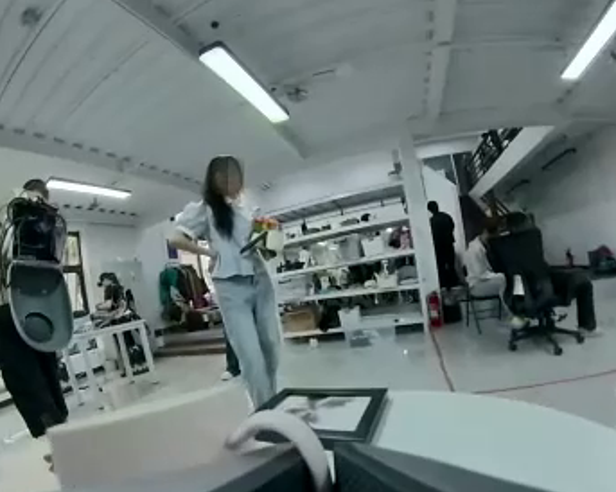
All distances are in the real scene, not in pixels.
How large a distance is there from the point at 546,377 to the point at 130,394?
3.929 m

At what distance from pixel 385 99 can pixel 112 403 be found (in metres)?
4.682

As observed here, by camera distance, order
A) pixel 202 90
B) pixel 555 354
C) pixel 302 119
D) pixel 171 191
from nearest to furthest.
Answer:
1. pixel 555 354
2. pixel 202 90
3. pixel 302 119
4. pixel 171 191

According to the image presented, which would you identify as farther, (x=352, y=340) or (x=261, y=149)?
(x=261, y=149)

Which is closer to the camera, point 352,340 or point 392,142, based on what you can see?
point 352,340

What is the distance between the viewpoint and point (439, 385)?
1582 mm

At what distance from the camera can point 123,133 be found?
9.250 feet

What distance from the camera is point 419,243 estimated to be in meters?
3.235

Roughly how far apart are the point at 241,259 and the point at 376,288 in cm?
218.9

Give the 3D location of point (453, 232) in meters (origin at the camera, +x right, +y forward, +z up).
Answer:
(2.676, 4.717, 0.331)

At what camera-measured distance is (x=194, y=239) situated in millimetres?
1425

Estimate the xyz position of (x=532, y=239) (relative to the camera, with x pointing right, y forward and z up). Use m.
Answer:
(1.711, 1.745, 0.129)

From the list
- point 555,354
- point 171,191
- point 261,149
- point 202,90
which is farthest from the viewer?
point 171,191

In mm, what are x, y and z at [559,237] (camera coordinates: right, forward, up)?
(5053, 4360, 433)

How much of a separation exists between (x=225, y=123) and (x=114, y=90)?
1.296 m

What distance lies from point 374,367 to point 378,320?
926 millimetres

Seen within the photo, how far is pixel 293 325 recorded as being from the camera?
3.632 meters

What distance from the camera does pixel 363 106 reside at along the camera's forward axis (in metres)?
3.354

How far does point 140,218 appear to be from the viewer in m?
5.128

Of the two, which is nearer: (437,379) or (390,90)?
(437,379)

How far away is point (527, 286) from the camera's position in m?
1.735

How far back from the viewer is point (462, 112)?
3407 millimetres

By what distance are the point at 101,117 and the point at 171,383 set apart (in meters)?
3.029
